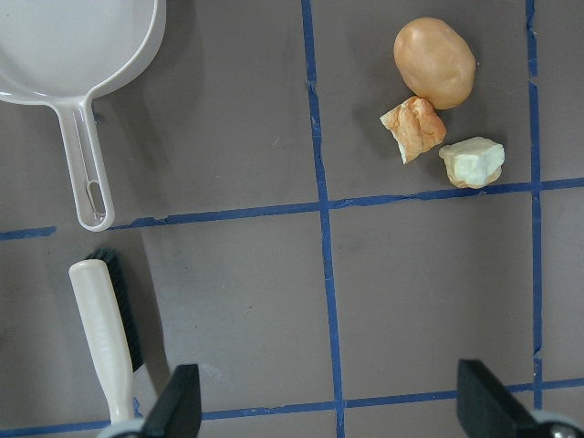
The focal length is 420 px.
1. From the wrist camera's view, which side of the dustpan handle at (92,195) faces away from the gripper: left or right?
Left
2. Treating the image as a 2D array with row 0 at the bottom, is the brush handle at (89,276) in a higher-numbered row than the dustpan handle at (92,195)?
No
